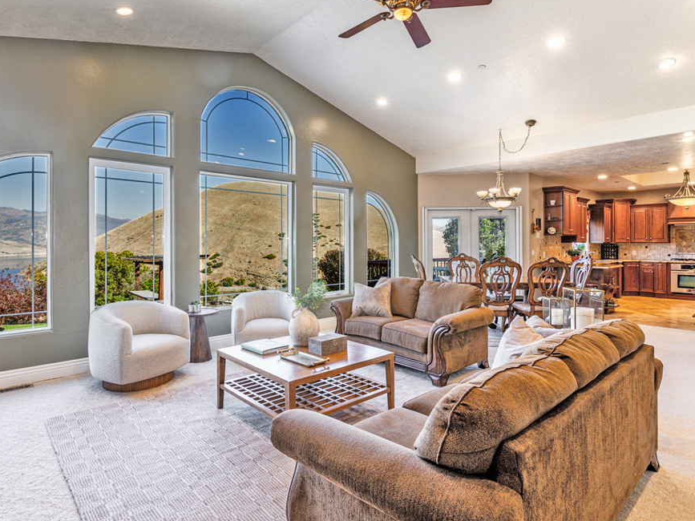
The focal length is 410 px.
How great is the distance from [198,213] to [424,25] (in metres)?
3.22

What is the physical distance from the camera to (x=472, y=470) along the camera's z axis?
1.15 metres

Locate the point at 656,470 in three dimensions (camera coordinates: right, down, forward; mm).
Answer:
(1700, 1158, 2391)

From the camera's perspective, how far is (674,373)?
424 cm

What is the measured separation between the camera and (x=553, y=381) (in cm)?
135

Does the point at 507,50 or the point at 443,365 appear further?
the point at 507,50

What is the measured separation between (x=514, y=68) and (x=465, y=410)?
4.73m

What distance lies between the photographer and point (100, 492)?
2051 millimetres

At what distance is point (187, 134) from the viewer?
465cm

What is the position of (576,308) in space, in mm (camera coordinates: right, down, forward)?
(1678, 355, 3130)

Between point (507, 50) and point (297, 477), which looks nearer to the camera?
point (297, 477)

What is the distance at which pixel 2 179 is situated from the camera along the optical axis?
356 centimetres

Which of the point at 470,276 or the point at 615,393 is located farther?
the point at 470,276

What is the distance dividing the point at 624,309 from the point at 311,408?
26.0ft

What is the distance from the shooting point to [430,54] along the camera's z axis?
472cm

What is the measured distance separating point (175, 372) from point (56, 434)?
4.50 ft

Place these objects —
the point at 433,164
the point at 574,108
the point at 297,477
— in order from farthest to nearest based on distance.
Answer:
the point at 433,164 → the point at 574,108 → the point at 297,477

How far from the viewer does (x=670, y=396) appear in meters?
3.61

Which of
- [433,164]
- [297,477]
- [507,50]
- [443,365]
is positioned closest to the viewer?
[297,477]

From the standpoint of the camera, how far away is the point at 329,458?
4.38 ft

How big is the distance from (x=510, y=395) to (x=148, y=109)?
4.57 m

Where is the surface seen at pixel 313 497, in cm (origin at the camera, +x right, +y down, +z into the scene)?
(-14, 92, 160)

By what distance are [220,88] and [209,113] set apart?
331mm
